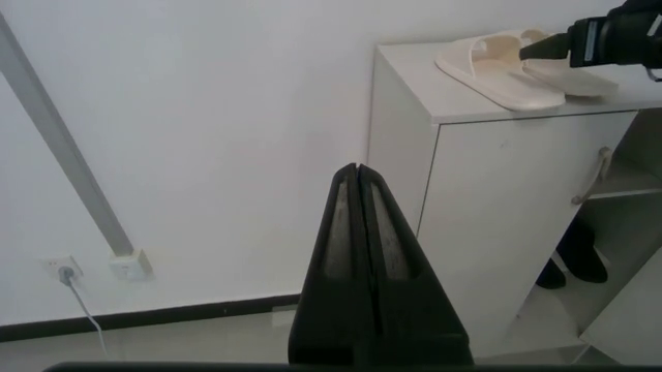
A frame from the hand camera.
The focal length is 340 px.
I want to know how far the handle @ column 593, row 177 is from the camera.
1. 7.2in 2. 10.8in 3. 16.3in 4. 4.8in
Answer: 3. 16.3in
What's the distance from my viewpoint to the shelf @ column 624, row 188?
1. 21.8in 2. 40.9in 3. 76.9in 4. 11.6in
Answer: 1. 21.8in
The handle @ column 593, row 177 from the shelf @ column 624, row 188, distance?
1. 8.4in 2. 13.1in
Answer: 1. 8.4in
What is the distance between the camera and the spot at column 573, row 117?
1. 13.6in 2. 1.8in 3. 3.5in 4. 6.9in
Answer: 1. 13.6in
